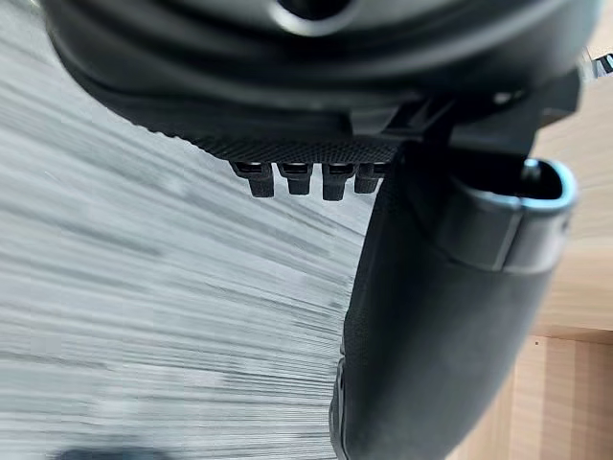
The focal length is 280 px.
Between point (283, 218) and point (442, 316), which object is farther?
point (283, 218)

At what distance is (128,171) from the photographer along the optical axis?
0.538m

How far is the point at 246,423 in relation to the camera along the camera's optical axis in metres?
0.637

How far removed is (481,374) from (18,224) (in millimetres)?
640

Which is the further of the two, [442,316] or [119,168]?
[119,168]

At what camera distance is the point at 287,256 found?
2.385 ft

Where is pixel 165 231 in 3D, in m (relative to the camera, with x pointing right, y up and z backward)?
(-0.304, 0.024, -0.567)

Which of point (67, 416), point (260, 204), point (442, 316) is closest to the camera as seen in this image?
point (442, 316)

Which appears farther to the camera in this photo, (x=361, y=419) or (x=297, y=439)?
(x=297, y=439)

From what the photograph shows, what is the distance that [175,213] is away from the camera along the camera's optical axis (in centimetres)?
58.0

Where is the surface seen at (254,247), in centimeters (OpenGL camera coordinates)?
(-15.4, -0.9, -67.4)

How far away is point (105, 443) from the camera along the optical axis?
19.30 inches

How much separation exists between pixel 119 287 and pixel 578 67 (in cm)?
62.9

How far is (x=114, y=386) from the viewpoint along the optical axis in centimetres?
50.3

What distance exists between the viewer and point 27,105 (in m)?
0.462

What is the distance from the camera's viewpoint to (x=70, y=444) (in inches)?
18.19

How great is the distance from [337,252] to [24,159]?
2.162 feet

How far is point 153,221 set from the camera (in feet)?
1.825

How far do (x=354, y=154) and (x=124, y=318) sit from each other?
0.598 m

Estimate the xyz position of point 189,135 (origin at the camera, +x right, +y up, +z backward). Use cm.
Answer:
(-2.9, 2.4, -6.3)

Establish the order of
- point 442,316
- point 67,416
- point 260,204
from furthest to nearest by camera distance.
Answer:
point 260,204 > point 67,416 > point 442,316

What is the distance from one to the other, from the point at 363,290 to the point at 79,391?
0.626 meters

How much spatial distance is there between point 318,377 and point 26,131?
76.7cm
